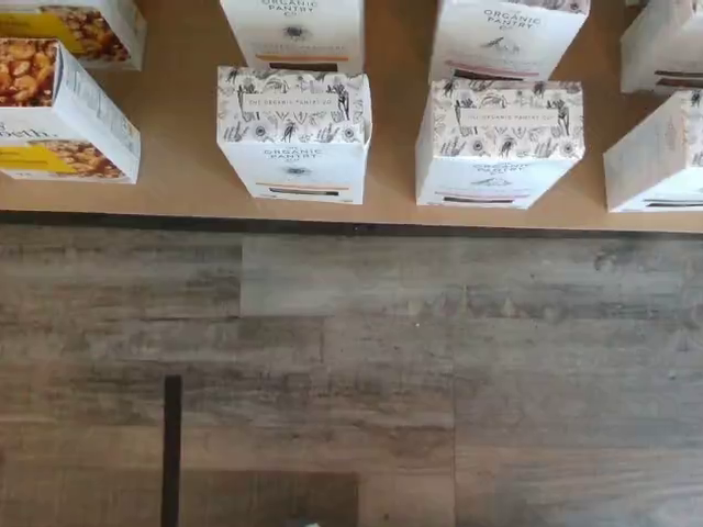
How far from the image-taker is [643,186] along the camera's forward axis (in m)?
0.61

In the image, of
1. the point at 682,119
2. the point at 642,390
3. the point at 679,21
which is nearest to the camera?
the point at 682,119

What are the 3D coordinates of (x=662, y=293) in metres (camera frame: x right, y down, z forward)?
(0.349, 0.021, 0.769)

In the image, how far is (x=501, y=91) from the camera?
533 millimetres

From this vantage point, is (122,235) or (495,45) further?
(122,235)

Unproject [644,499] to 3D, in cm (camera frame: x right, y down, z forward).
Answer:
(31.1, 24.5, 73.3)

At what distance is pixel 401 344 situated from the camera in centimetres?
75.9

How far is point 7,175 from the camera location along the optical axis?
0.71 metres

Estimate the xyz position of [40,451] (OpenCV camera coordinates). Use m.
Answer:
(-0.356, 0.196, 0.741)

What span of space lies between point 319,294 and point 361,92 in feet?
0.97

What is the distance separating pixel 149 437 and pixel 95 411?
2.71 inches

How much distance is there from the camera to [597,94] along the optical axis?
725 mm

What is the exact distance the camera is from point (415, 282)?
0.77 m

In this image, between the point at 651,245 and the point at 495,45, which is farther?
the point at 651,245

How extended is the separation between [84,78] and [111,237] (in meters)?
0.25

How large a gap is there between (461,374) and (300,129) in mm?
360

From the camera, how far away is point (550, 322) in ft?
2.50

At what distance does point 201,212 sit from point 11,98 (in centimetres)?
22.8

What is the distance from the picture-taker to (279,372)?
0.75 metres

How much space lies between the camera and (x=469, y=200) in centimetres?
67.2

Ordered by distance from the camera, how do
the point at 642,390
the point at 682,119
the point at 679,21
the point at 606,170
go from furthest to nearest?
the point at 642,390, the point at 606,170, the point at 679,21, the point at 682,119

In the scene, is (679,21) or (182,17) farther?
(182,17)

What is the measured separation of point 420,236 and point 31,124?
0.42 meters
